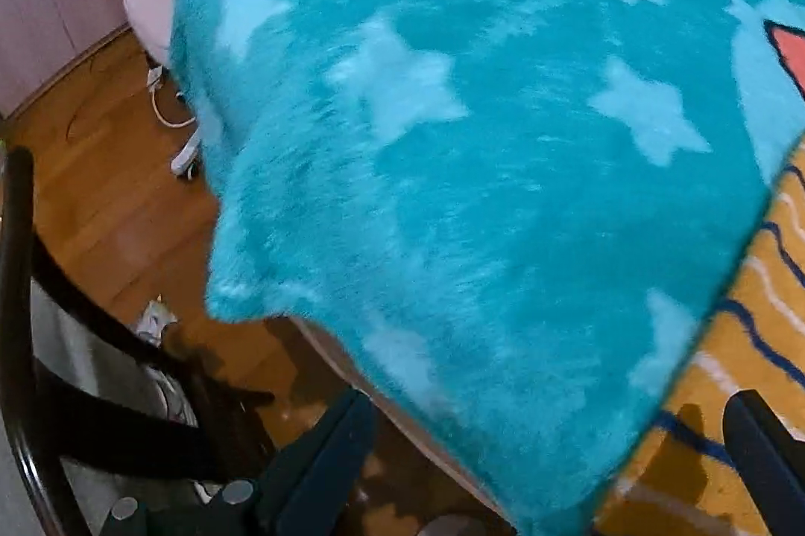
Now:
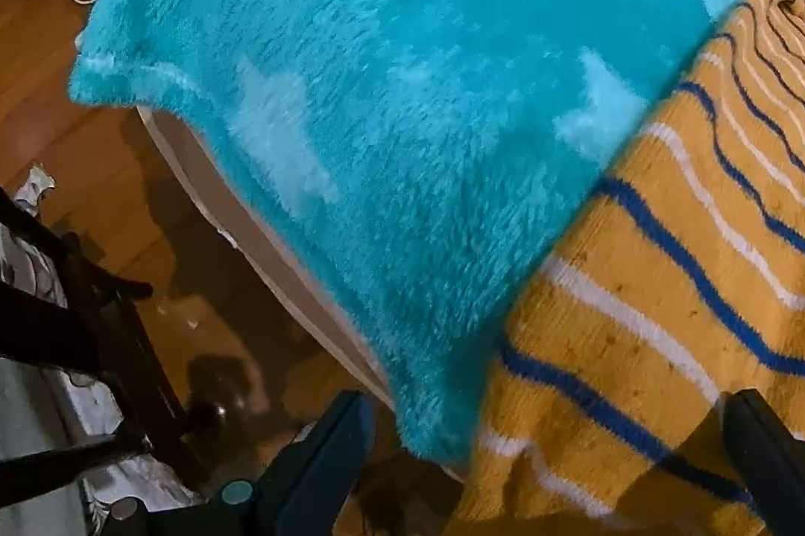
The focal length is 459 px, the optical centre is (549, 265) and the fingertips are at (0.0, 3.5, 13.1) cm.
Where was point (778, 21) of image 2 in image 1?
out of view
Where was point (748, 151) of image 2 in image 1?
[795, 330]
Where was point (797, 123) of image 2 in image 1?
out of view
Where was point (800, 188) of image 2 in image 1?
out of view
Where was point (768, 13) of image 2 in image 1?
out of view
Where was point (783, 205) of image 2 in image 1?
out of view
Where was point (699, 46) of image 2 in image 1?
[749, 239]
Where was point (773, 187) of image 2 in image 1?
out of view
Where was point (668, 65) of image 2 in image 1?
[724, 270]
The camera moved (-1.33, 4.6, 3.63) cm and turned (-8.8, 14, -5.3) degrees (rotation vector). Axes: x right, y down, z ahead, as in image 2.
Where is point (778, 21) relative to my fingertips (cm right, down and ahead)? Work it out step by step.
Same point in image 1: out of view, so can't triangulate
Depth by eye ~ 19.4 cm
Right of the camera ~ 12.0 cm
Down from the camera ~ -12.8 cm
Offset = (right, down, depth) - fingertips = (12.0, -12.8, 19.4) - (0.0, 3.5, 13.1) = (12.0, -16.3, 6.3) cm
Is that point where the fingertips would close? no
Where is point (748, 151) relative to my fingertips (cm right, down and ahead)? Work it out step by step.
Same point in image 1: (795, 330)
Lens distortion: too large to triangulate
Depth by eye ~ 13.7 cm
Right of the camera ~ 6.5 cm
Down from the camera ~ -3.7 cm
Offset = (right, down, depth) - fingertips = (6.5, -3.7, 13.7) - (0.0, 3.5, 13.1) = (6.5, -7.2, 0.6) cm
Is that point where the fingertips would close? no
